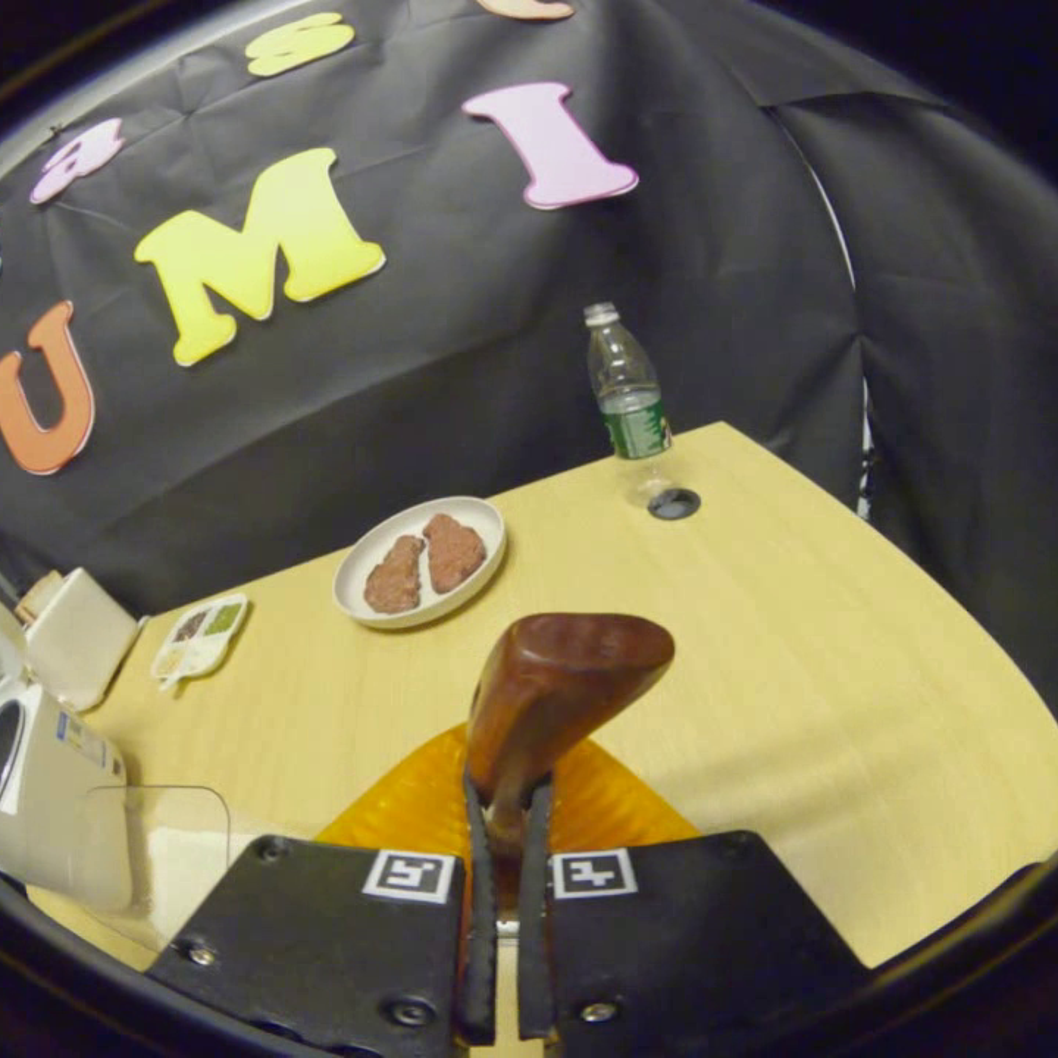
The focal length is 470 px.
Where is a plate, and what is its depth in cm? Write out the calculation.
Position in the image: (420, 567)
Edge pixels: (337, 606), (503, 523)
Span in pixels = √((503 − 337)² + (606 − 523)²) = 186 px
Physical span ≈ 20.5 cm
Distance from the camera = focal length × physical span / span in pixels = 470 × 20.5 / 186 = 51.8 cm
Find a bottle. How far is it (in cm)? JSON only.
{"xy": [626, 390], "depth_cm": 38.9}
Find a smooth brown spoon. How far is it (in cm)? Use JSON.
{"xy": [554, 691], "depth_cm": 7.5}
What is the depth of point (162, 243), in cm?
45.5
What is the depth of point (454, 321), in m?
0.579
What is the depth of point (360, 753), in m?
0.322
